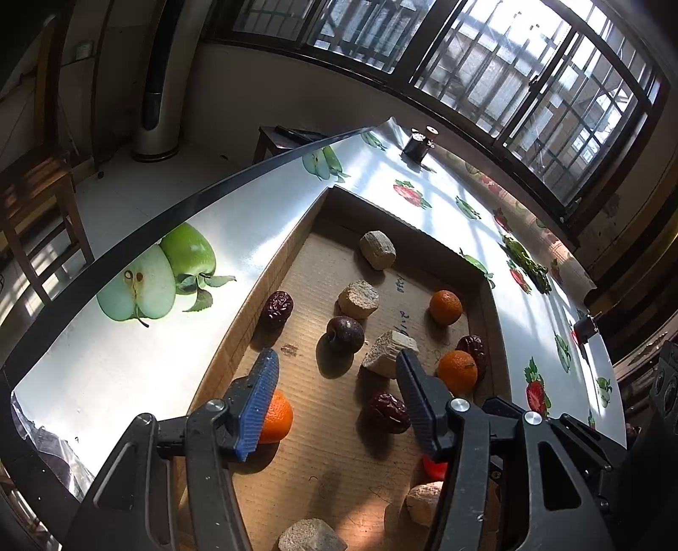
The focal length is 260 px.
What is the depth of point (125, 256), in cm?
13.7
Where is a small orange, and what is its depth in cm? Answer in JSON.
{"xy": [276, 427], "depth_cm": 11.2}
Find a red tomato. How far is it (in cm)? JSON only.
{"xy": [436, 471], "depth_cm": 12.6}
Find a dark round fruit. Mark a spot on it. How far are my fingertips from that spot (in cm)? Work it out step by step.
Where the fingertips would meet: at (337, 353), depth ≈ 13.1 cm
Dark round fruit: at (344, 332), depth ≈ 16.3 cm
Forward = object depth - fingertip depth = 16.3 - 13.1 = 3.2 cm
Right of the fingertips ≈ 0.5 cm
Down from the fingertips ≈ -0.5 cm
Straight-line distance = √(forward² + right² + down²) = √(3.2² + 0.5² + (-0.5)²) = 3.3 cm
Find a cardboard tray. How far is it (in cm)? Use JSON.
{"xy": [337, 471], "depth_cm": 12.3}
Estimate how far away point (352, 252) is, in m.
0.246
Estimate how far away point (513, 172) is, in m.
1.023
